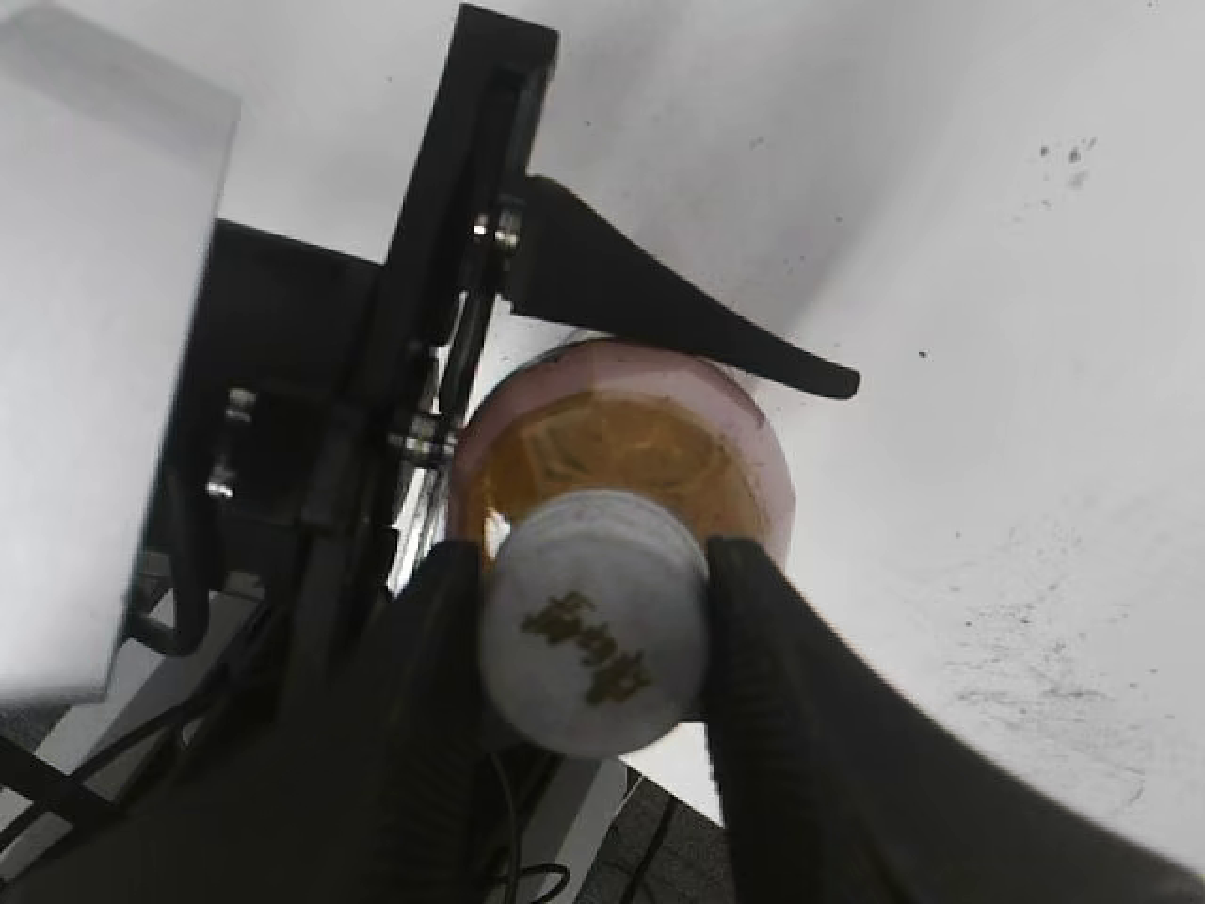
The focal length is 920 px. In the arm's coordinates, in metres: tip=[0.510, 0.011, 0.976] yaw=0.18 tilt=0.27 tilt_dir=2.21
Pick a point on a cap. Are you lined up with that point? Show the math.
Cap: at (588, 620)
Going straight down, the gripper lands at: (598, 610)
Gap right in the picture ~ -0.001 m
Gap up in the picture ~ 0.002 m
Picture right, in the arm's axes = (cos(yaw), sin(yaw)) = (cos(0.18), sin(0.18)) = (0.984, 0.179)
Picture up, in the arm's axes = (-sin(yaw), cos(yaw)) = (-0.179, 0.984)
Move = gap right * picture right + gap up * picture up = -0.001 * (0.984, 0.179) + 0.002 * (-0.179, 0.984) = (-0.001, 0.002) m
Goal = tip + move = (0.510, 0.011) + (-0.001, 0.002) = (0.509, 0.013) m
Distance to move = sqrt((-0.001)**2 + 0.002**2) = 0.002 m
Lined up (within 0.02 m)? 0.002 < 0.02, so yes
